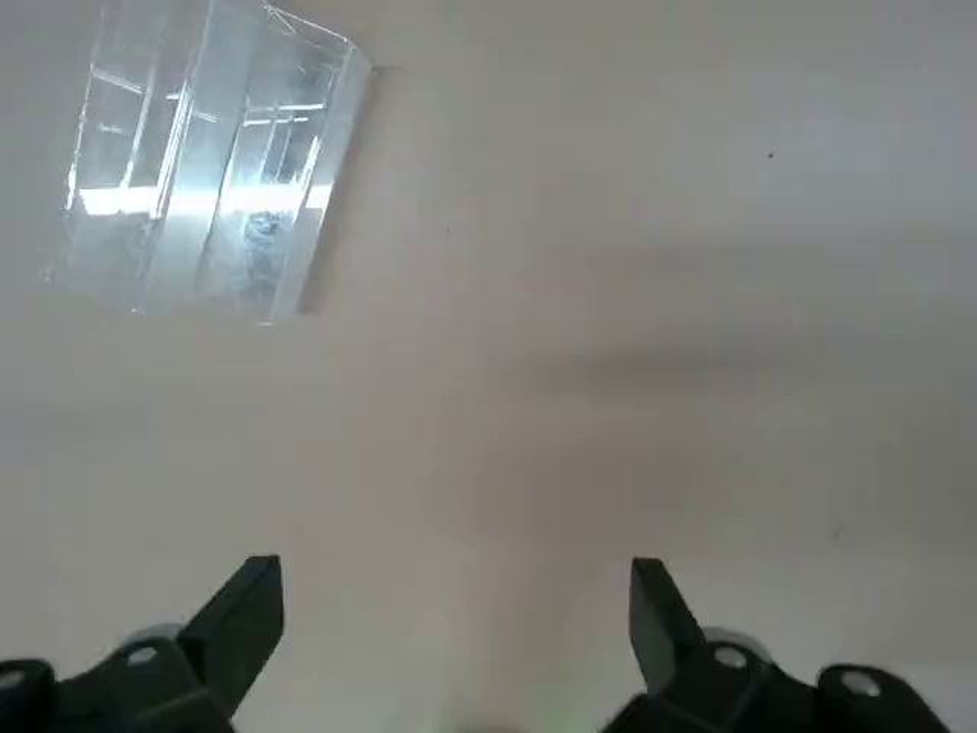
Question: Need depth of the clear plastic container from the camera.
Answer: 52.6cm

